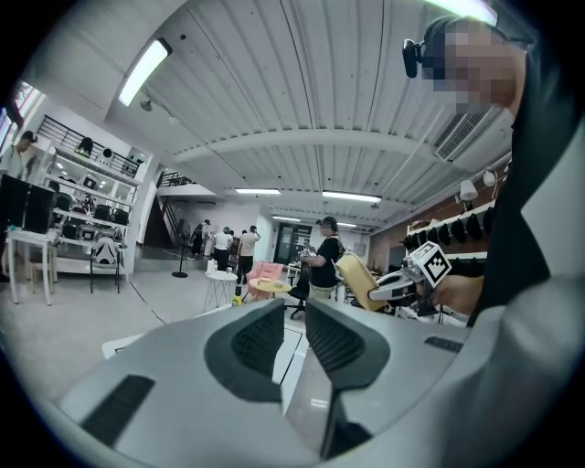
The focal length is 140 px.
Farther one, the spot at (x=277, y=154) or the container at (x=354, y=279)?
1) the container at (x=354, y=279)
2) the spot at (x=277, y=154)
2
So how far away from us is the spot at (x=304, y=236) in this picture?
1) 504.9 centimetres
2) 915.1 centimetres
1
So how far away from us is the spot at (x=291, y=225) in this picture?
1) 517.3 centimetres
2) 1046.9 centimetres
1
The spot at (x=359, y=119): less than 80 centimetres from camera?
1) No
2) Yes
1
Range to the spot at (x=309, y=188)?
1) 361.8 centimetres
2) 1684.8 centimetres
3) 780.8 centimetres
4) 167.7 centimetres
1
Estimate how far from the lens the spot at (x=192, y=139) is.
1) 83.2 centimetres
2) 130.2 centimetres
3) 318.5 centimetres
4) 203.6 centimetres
4
